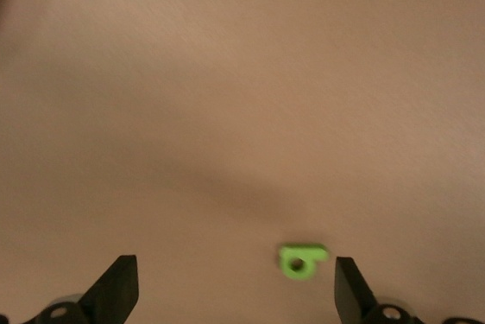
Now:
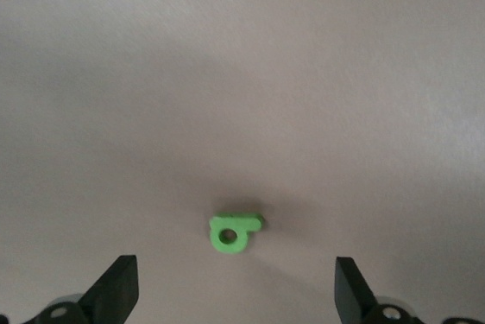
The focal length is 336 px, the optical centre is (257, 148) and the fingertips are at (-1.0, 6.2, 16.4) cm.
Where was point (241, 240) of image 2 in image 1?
[309, 268]
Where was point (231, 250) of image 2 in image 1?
[300, 277]
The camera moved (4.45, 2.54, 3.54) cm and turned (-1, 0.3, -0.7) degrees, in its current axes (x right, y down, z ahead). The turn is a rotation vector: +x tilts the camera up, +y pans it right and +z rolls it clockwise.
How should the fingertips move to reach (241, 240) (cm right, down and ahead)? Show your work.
In image 1: (309, 268)
Lens distortion: small
Without the rotation = (309, 268) rotated by (1, -0.3, 0.7) degrees = (305, 262)
Shift in x = 305 - 241 = 64 px
Pixels from centre = 305 - 257 = 48 px
Depth = (focal length * move right - pixels from centre * move ahead) / shift = (336 * 4.45 - 48 * 3.54) / 64 = (1495.2 - 169.92) / 64 = 1325.28 / 64 = 20.7 cm
Right of the camera = (x - centre x) * depth / focal length = (241 - 257) * 20.7 / 336 = -1.0 cm
Down from the camera = (y - centre y) * depth / focal length = (240 - 148) * 20.7 / 336 = 5.7 cm
From the fingertips = (right, down, depth) - fingertips = (-1.0, 5.7, 20.7) - (-1.0, 6.2, 16.4) = (0.0, -0.5, 4.3) cm
Would the fingertips close on that exact spot? no
